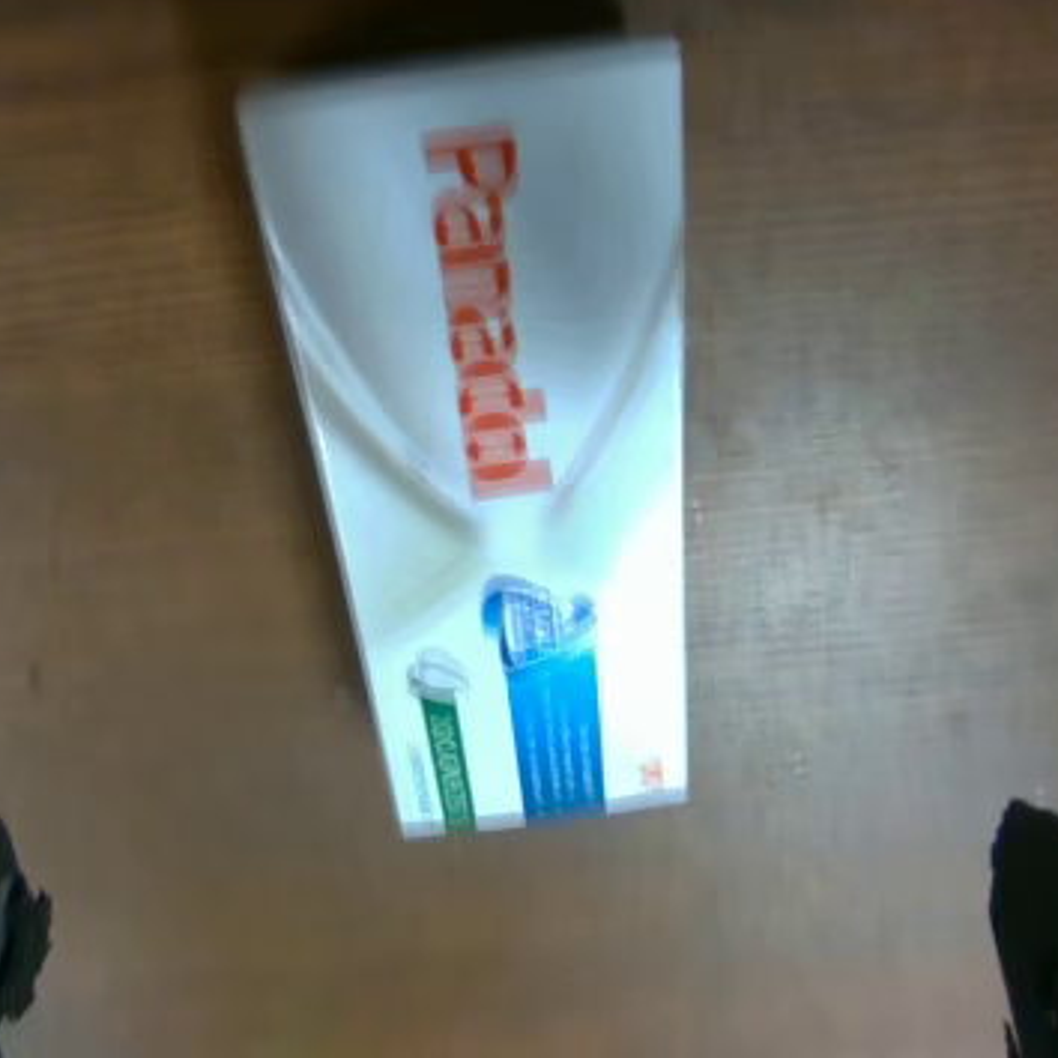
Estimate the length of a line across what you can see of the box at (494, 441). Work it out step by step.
Physical size ≈ 5.0 cm
Opposite edges: (317, 464), (679, 418)
Apparent size = √((679 - 317)² + (464 - 418)²) = 365 px
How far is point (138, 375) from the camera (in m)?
0.149
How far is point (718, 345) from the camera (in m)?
0.152
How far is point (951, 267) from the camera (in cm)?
14.8
